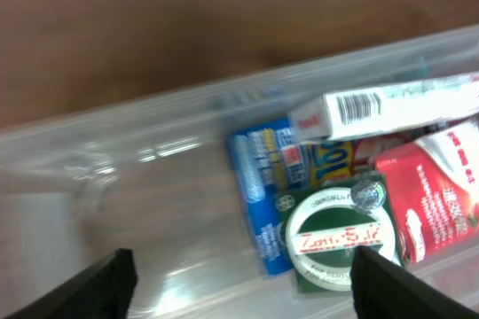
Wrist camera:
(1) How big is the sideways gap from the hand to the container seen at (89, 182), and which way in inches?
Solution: left by 4.1
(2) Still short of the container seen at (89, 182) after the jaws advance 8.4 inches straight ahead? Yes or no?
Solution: No
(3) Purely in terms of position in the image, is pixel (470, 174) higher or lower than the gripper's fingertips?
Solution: Higher
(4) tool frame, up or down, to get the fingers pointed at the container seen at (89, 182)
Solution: down
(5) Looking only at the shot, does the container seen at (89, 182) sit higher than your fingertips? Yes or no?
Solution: Yes
